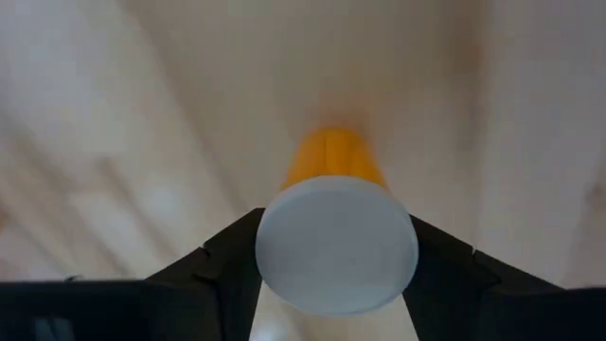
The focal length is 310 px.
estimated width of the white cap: 4.1cm
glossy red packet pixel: Can't see any glossy red packet
